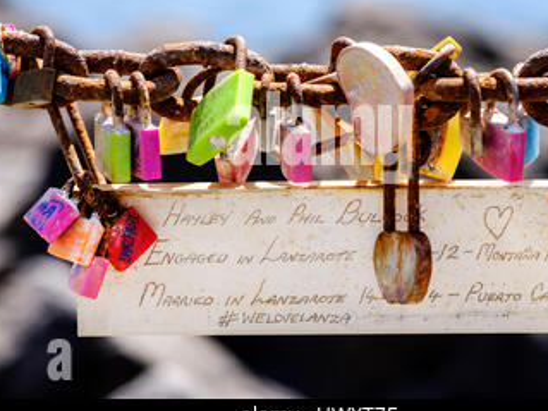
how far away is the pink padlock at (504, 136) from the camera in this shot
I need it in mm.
523

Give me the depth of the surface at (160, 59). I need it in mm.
532

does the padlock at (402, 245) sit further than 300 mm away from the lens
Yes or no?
yes

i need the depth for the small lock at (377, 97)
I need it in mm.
513

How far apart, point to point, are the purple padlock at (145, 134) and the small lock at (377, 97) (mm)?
109

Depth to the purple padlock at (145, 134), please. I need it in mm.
535

